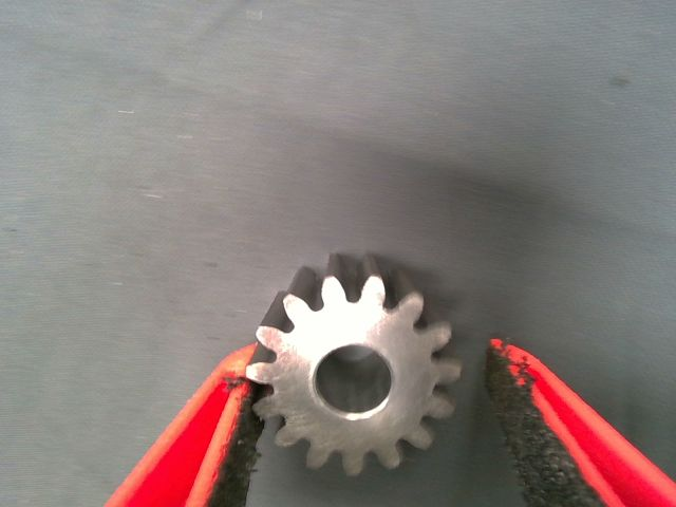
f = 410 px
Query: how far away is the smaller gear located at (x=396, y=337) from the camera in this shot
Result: Looks like 7.6 cm.
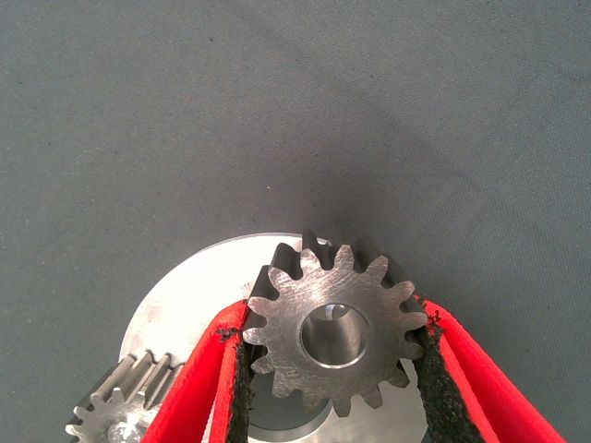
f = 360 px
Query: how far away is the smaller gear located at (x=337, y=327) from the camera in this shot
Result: Looks like 8.8 cm.
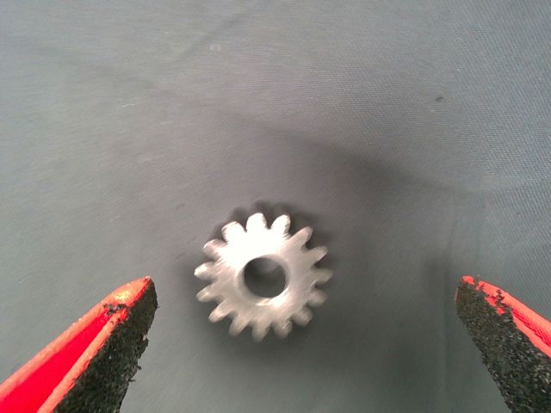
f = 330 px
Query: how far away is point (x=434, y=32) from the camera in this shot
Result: Looks like 11.8 cm.
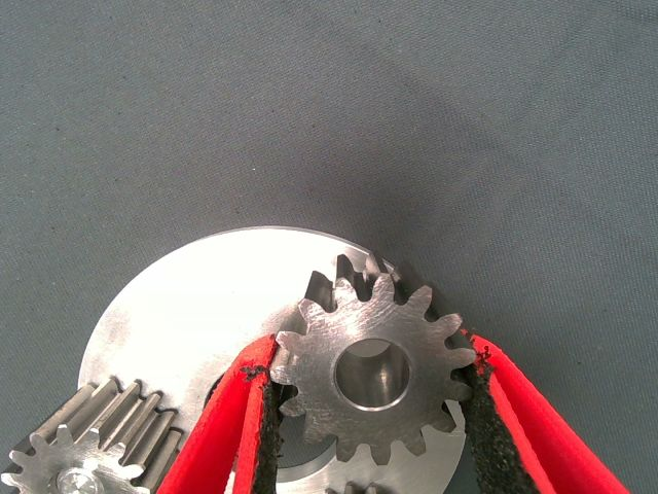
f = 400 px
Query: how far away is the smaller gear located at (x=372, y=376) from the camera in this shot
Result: Looks like 8.6 cm.
